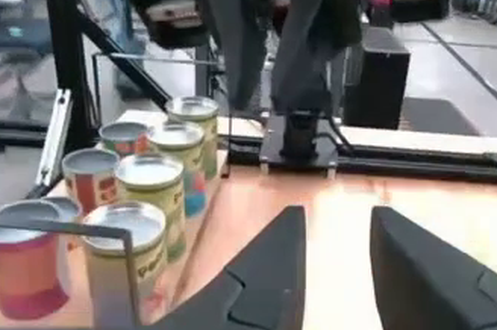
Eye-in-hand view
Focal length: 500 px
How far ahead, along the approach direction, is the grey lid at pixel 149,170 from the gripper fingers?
35.1 cm
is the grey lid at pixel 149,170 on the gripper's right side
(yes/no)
no
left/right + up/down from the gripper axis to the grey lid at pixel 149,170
left: 15.4 cm, down: 13.4 cm
